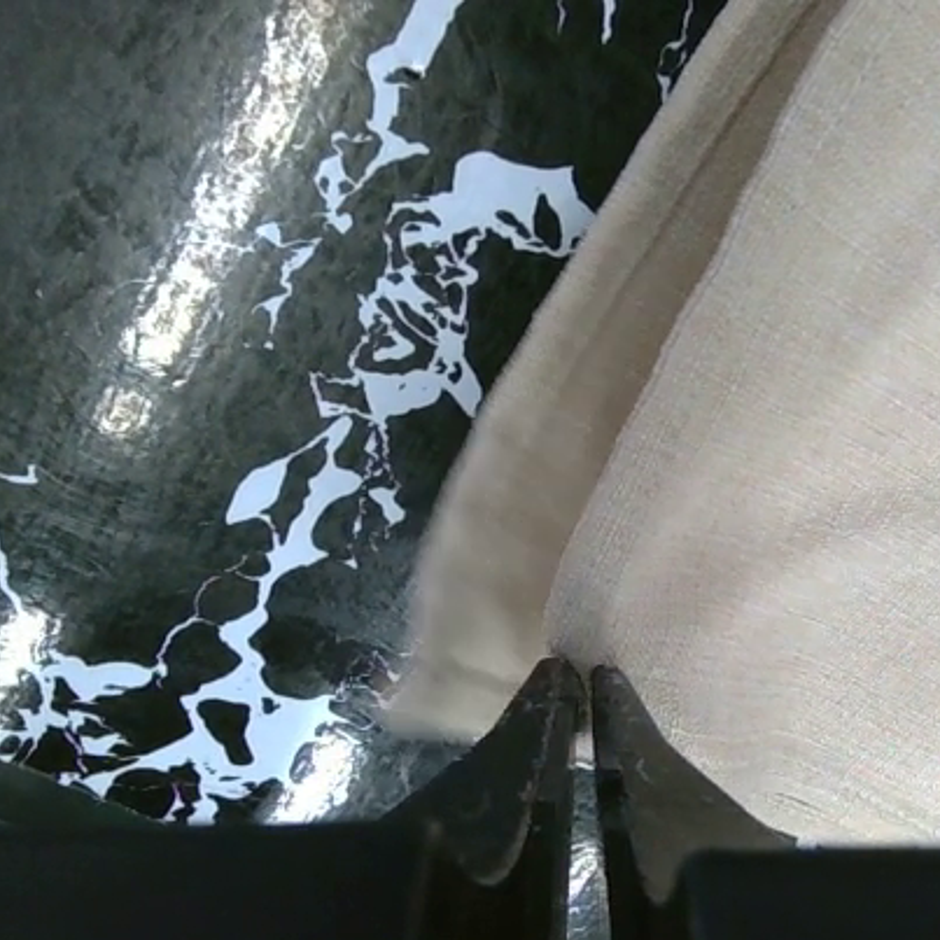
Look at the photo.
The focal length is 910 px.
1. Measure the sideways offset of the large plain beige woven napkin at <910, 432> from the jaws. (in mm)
right 58 millimeters
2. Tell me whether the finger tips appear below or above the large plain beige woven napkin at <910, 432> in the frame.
below
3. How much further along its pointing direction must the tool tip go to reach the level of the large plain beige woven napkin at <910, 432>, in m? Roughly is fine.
0.04 meters
